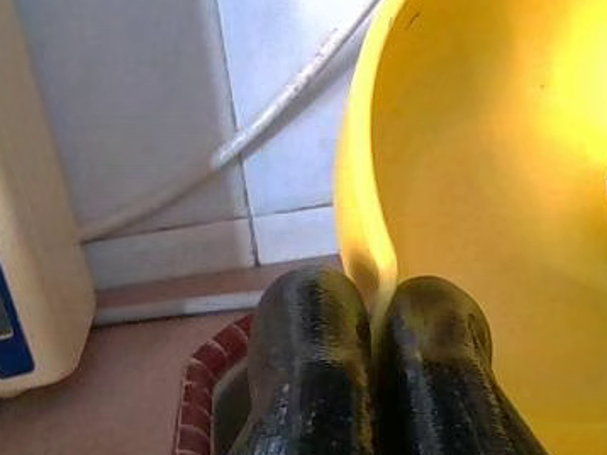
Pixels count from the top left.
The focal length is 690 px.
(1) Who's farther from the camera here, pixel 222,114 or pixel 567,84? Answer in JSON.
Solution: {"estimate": "pixel 222,114"}
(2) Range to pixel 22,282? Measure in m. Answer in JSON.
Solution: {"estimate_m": 0.300}
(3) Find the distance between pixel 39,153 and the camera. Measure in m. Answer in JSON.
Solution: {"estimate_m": 0.345}
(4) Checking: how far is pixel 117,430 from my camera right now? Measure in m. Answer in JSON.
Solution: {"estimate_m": 0.312}
